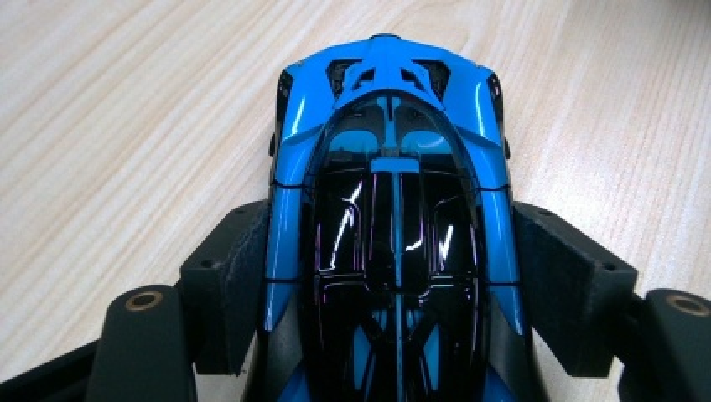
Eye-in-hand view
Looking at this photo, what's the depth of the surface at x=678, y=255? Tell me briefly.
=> Its depth is about 10.8 centimetres.
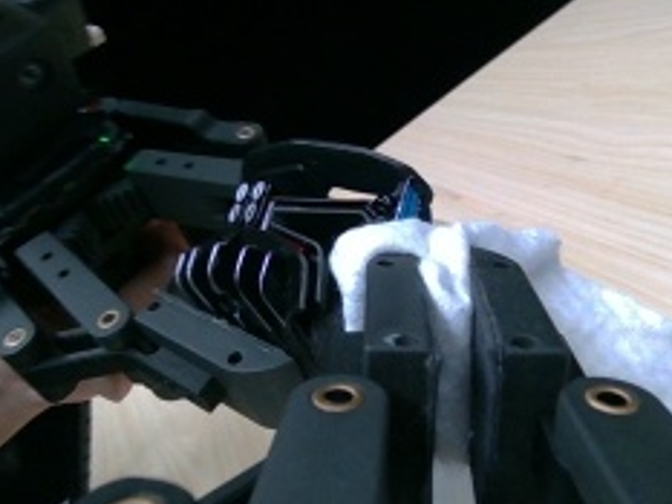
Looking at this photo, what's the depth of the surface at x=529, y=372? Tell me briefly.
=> Its depth is about 7.2 centimetres.
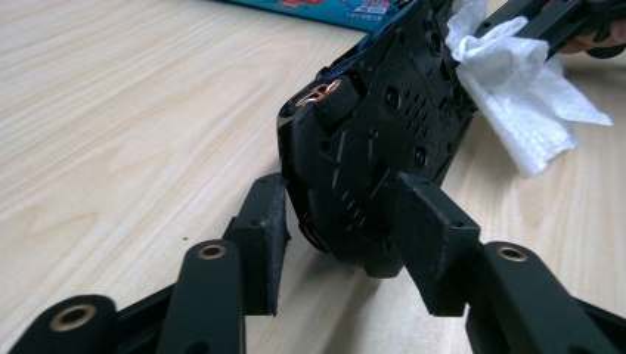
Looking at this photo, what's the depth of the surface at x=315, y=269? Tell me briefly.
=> Its depth is about 12.6 centimetres.
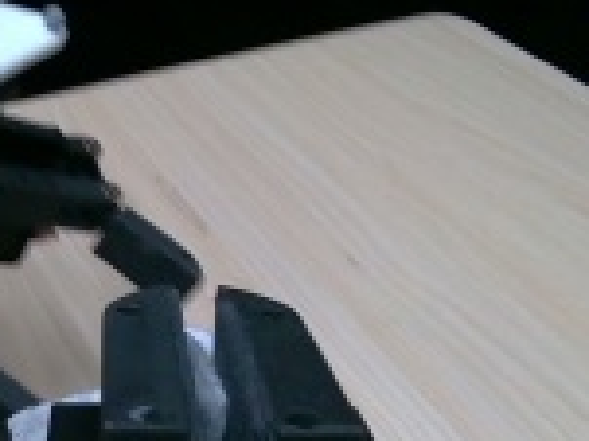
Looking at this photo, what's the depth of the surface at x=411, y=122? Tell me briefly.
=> Its depth is about 56.9 centimetres.
